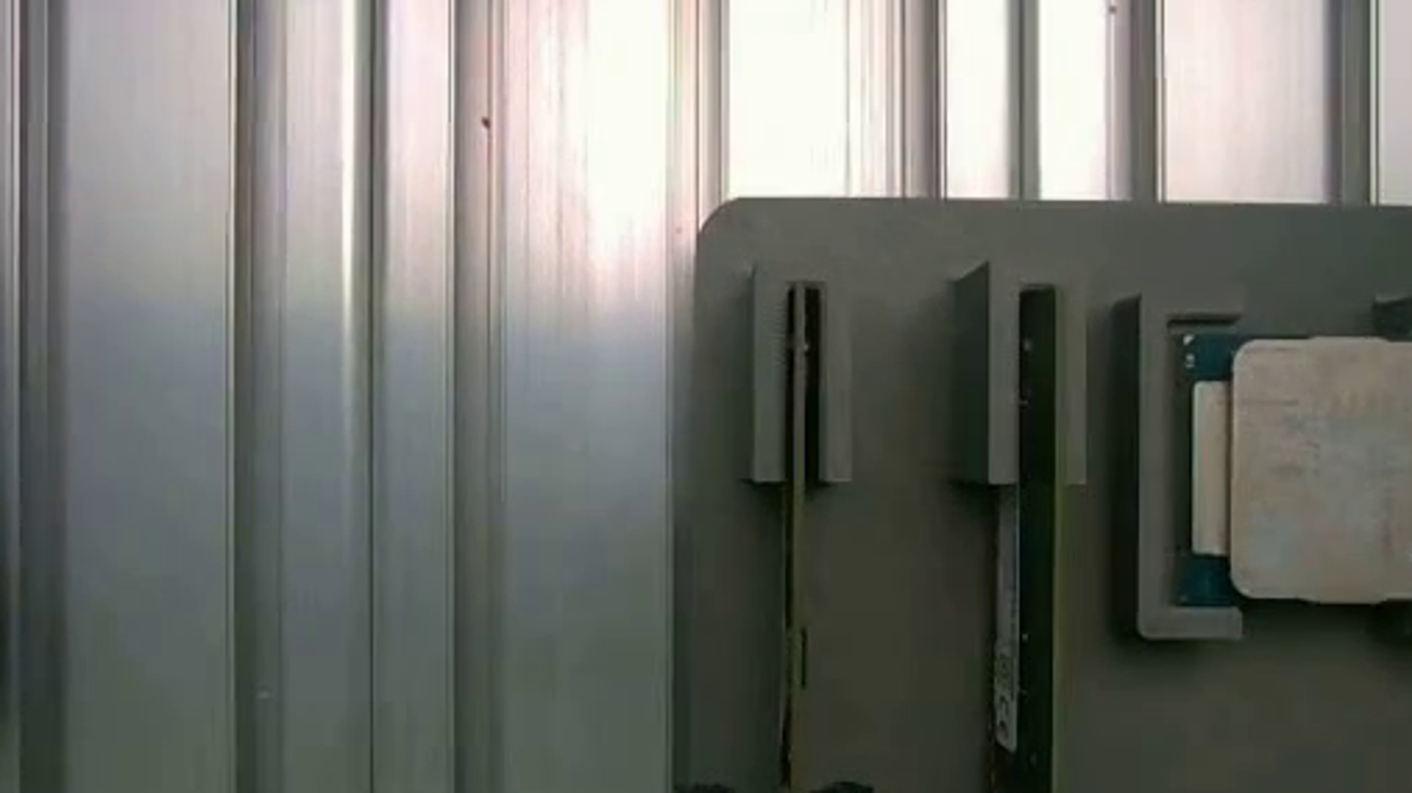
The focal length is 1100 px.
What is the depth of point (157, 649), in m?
0.197
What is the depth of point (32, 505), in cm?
19.8
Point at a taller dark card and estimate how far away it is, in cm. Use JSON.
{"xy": [1031, 574], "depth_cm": 17.1}
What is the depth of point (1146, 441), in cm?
18.1
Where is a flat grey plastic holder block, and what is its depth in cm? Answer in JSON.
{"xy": [920, 716], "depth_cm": 19.1}
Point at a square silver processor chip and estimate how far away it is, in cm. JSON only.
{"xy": [1338, 471], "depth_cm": 17.8}
